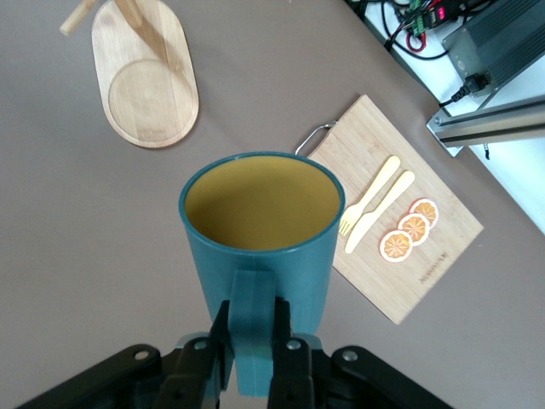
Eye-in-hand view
I'd like the distance from the camera to the rack seen at (146, 81). Roughly is fine.
48 centimeters.

I'd like the distance from the camera to the cup seen at (259, 256). Roughly is fine.
14 centimeters.

I'd like the distance from the camera to the surface at (504, 210). Roughly is fine.
62 centimeters.

I'd like the distance from the camera to the surface at (168, 220). Roughly is fine.
52 centimeters.

I'd like the distance from the camera to the surface at (60, 68). Roughly is fine.
47 centimeters.

I'd like the distance from the camera to the surface at (308, 61). Roughly is fine.
53 centimeters.

Please report the distance between the lens and the surface at (174, 20). Roughly is fine.
48 centimeters.

what depth is the surface at (220, 285) at
Roughly is fine.
15 centimeters.

